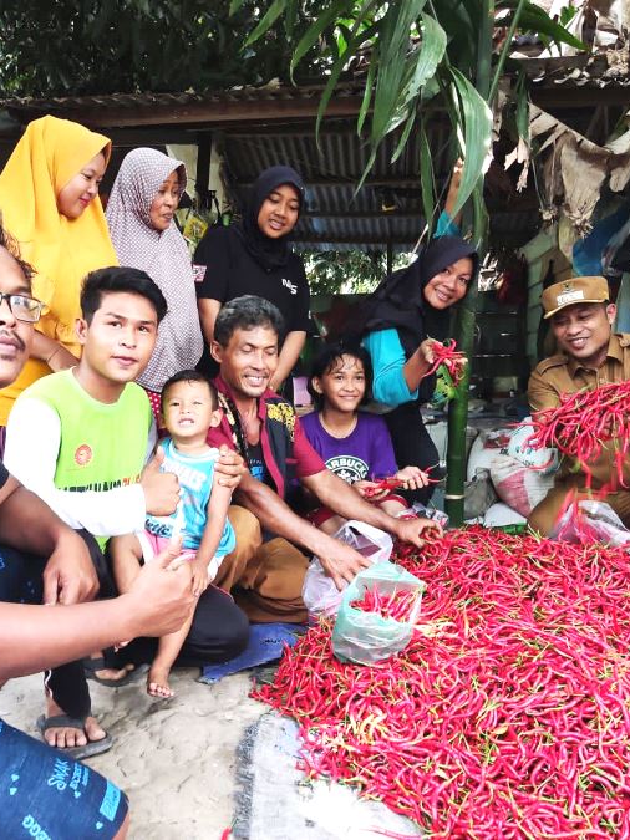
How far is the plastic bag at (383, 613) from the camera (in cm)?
227.0
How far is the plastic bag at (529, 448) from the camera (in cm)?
381.8
